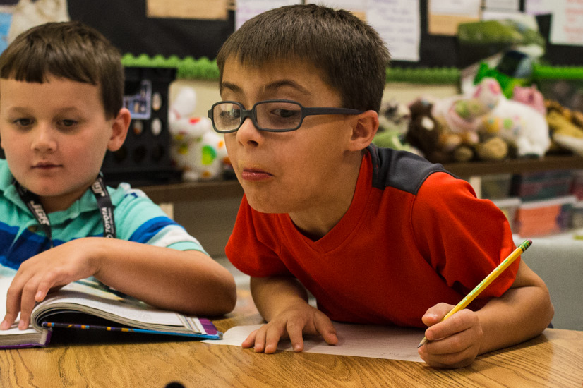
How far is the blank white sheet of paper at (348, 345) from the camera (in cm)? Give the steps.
Endpoints: (228, 328), (419, 345)
True size: about 23.3 cm
Size in the image = sqrt((419 - 228)^2 + (345 - 328)^2) = 192 px
Focal length: about 930 px
Depth = focal length * true size / size in the image = 930 * 23.3 / 192 = 112.9 cm
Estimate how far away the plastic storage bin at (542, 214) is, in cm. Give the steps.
Endpoints: (516, 213), (573, 205)
True size: about 18.7 cm
Size in the image = sqrt((573 - 516)^2 + (213 - 205)^2) = 58 px
Depth = focal length * true size / size in the image = 930 * 18.7 / 58 = 299.8 cm
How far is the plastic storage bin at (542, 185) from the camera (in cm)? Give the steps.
Endpoints: (512, 188), (572, 182)
True size: about 19.7 cm
Size in the image = sqrt((572 - 512)^2 + (188 - 182)^2) = 60 px
Depth = focal length * true size / size in the image = 930 * 19.7 / 60 = 305.4 cm
